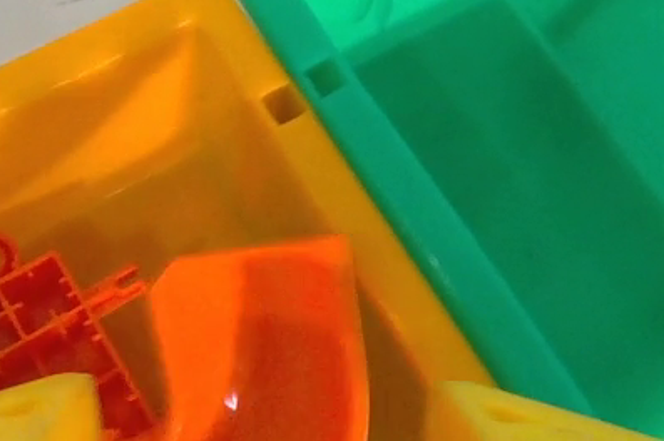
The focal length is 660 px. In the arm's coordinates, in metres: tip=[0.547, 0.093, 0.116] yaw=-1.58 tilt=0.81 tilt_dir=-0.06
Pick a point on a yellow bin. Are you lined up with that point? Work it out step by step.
Yellow bin: pixel (59, 129)
Where the gripper would land if lowered straight down: (256, 414)
Error right in the image ≈ -0.043 m
Error up in the image ≈ 0.057 m
Image right, in the arm's axes = (cos(yaw), sin(yaw)) = (cos(-1.58), sin(-1.58)) = (-0.009, -1.000)
Image up, in the arm's axes = (-sin(yaw), cos(yaw)) = (1.000, -0.009)
Move = error right * image right + error up * image up = -0.043 * (-0.009, -1.000) + 0.057 * (1.000, -0.009) = (0.057, 0.042) m
Target = tip + move = (0.547, 0.093) + (0.057, 0.042) = (0.604, 0.135) m
Distance to move = sqrt(0.057^2 + 0.042^2) = 0.071 m
Lined up (within 0.02 m)? 0.071 >= 0.02, so no
